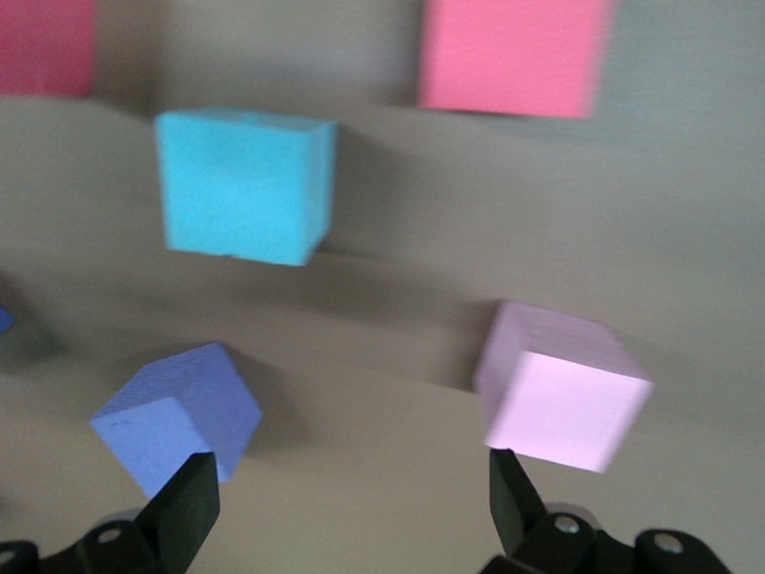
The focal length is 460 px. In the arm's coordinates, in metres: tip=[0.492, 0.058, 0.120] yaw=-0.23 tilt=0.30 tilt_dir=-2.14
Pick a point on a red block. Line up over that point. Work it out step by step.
Red block: at (515, 55)
Where the gripper would land: (386, 306)
Error right in the picture ≈ 0.054 m
Error up in the picture ≈ 0.131 m
Picture right, in the arm's axes = (cos(yaw), sin(yaw)) = (cos(-0.23), sin(-0.23)) = (0.974, -0.228)
Picture up, in the arm's axes = (-sin(yaw), cos(yaw)) = (0.228, 0.974)
Move = error right · picture right + error up · picture up = 0.054 · (0.974, -0.228) + 0.131 · (0.228, 0.974) = (0.082, 0.115) m
New position = tip + move = (0.492, 0.058) + (0.082, 0.115) = (0.574, 0.173) m
Distance to move = √(0.082² + 0.115²) = 0.141 m
Lined up before moving (within 0.02 m)? 0.141 ≥ 0.02, so no
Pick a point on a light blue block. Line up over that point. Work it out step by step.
Light blue block: at (244, 185)
Where the gripper would land: (386, 306)
Error right in the picture ≈ -0.056 m
Error up in the picture ≈ 0.082 m
Picture right, in the arm's axes = (cos(yaw), sin(yaw)) = (cos(-0.23), sin(-0.23)) = (0.974, -0.228)
Picture up, in the arm's axes = (-sin(yaw), cos(yaw)) = (0.228, 0.974)
Move = error right · picture right + error up · picture up = -0.056 · (0.974, -0.228) + 0.082 · (0.228, 0.974) = (-0.036, 0.093) m
New position = tip + move = (0.492, 0.058) + (-0.036, 0.093) = (0.456, 0.151) m
Distance to move = √((-0.036)² + 0.093²) = 0.100 m
Lined up before moving (within 0.02 m)? 0.100 ≥ 0.02, so no
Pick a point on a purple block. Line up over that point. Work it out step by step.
Purple block: at (177, 414)
Where the gripper would land: (386, 306)
Error right in the picture ≈ -0.112 m
Error up in the picture ≈ -0.045 m
Picture right, in the arm's axes = (cos(yaw), sin(yaw)) = (cos(-0.23), sin(-0.23)) = (0.974, -0.228)
Picture up, in the arm's axes = (-sin(yaw), cos(yaw)) = (0.228, 0.974)
Move = error right · picture right + error up · picture up = -0.112 · (0.974, -0.228) + (-0.045) · (0.228, 0.974) = (-0.119, -0.018) m
New position = tip + move = (0.492, 0.058) + (-0.119, -0.018) = (0.373, 0.040) m
Distance to move = √((-0.119)² + (-0.018)²) = 0.120 m
Lined up before moving (within 0.02 m)? 0.120 ≥ 0.02, so no
